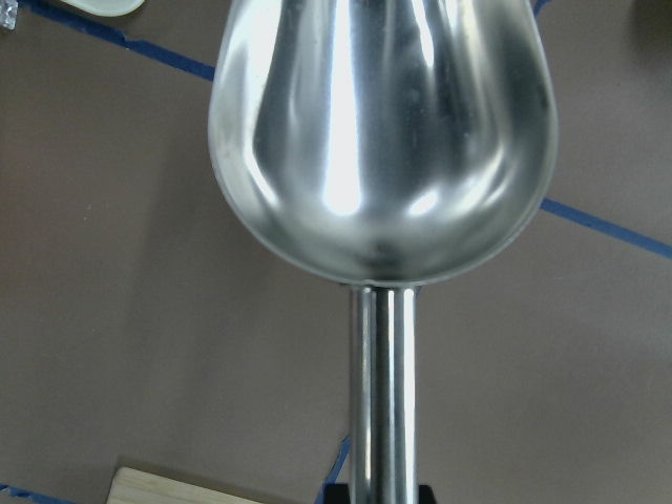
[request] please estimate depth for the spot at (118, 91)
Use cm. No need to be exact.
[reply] 35
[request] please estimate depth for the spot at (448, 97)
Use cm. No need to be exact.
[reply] 15
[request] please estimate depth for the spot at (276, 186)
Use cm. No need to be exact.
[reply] 15
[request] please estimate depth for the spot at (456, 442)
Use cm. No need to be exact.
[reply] 44
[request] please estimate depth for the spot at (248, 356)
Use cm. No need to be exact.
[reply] 41
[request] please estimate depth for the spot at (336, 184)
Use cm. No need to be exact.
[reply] 15
